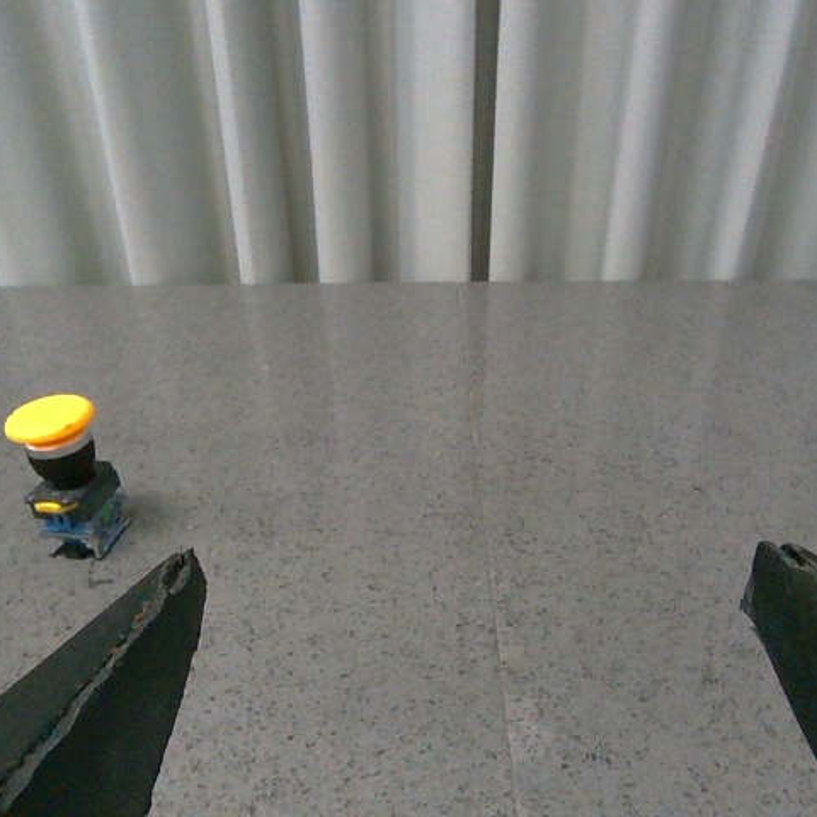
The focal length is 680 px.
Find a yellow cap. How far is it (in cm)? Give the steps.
Location: (51, 421)
Endpoints: (5, 421), (91, 421)
Size in the image = 91 - 5 = 86 px
Actual size: about 3.8 cm
Depth = focal length * actual size / size in the image = 680 * 3.8 / 86 = 30.0 cm
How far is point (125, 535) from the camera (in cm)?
35.6
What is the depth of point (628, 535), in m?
0.350
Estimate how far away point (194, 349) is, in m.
0.558
